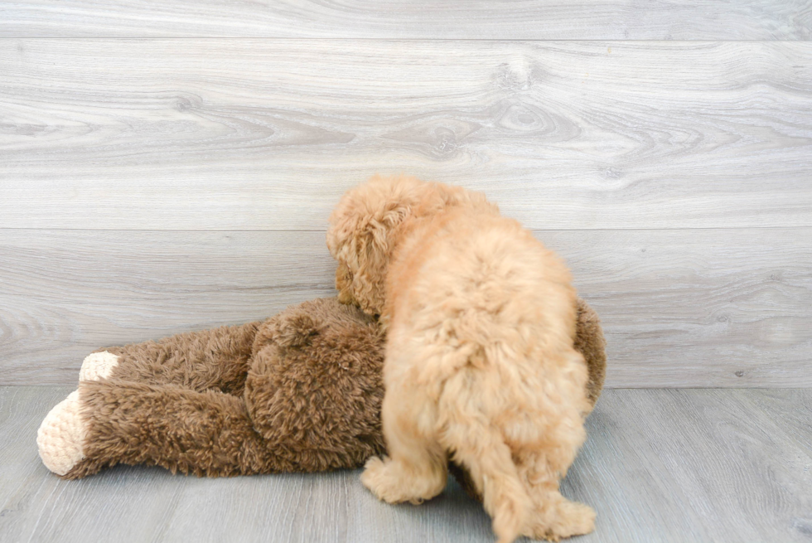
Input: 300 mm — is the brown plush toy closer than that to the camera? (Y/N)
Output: N
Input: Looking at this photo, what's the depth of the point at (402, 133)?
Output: approx. 777 mm
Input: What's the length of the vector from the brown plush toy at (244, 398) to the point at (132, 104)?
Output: approx. 310 mm
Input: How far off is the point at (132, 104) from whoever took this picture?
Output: approx. 773 mm
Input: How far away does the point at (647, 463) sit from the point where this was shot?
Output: approx. 723 mm
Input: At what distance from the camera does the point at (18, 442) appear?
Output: approx. 745 mm
